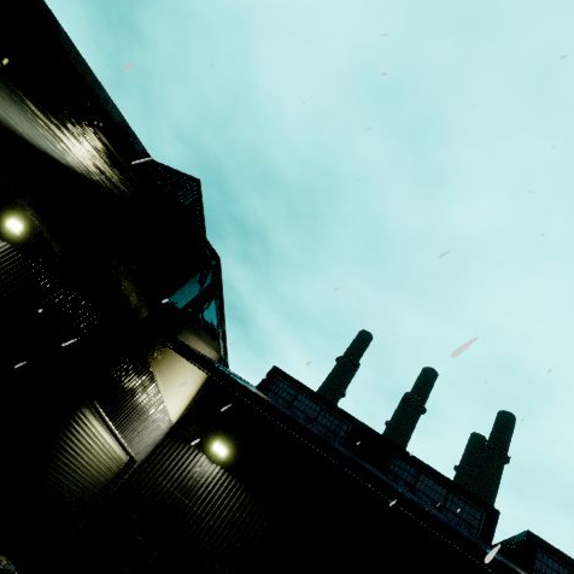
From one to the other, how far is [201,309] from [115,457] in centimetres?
500

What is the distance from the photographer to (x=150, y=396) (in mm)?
10641

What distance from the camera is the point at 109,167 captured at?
788 cm

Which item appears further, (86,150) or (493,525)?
(493,525)

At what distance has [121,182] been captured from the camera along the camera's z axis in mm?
8420

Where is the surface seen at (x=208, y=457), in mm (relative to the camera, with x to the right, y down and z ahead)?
(-2587, 5576, 12423)

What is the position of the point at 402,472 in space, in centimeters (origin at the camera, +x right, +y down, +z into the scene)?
(473, 766, 1561)

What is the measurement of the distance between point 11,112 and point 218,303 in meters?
6.49

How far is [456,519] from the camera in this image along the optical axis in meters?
14.6

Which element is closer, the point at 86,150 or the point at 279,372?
the point at 86,150

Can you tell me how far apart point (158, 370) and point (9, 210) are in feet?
19.2

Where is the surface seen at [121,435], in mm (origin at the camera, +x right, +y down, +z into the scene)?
(-4484, 4035, 10344)

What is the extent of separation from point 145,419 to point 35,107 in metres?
8.06

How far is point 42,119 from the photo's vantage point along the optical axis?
7.77 m

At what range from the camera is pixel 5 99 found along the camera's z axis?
813 centimetres

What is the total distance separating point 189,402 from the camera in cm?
1321

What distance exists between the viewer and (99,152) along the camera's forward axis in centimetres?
738

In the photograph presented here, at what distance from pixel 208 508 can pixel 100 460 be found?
3.50 metres

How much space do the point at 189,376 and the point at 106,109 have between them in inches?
340

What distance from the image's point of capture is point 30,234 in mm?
9981
